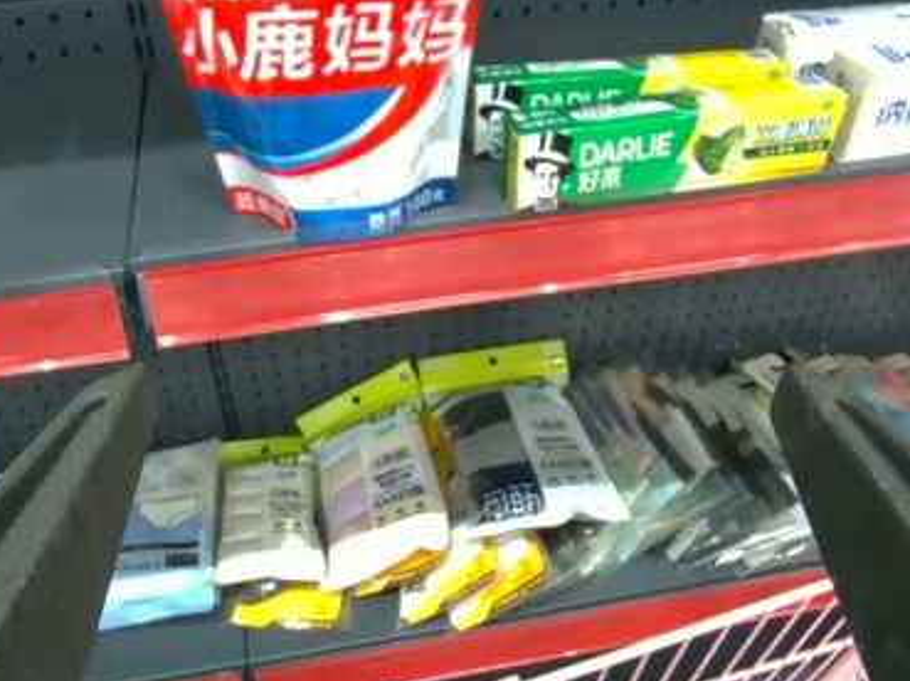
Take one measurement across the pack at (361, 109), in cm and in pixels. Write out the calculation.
Actual span ≈ 13.1 cm
Edges: (198, 109), (464, 109)
Span in the image = 464 − 198 = 266 px
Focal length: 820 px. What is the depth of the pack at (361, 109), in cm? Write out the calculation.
Depth = focal length × actual span ÷ span in the image = 820 × 13.1 ÷ 266 = 40.4 cm
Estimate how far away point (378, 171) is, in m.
0.406
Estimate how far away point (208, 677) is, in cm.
72.2
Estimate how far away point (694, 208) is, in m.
0.454
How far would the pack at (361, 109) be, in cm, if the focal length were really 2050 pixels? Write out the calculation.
Depth = focal length × actual span ÷ span in the image = 2050 × 13.1 ÷ 266 = 101.0 cm
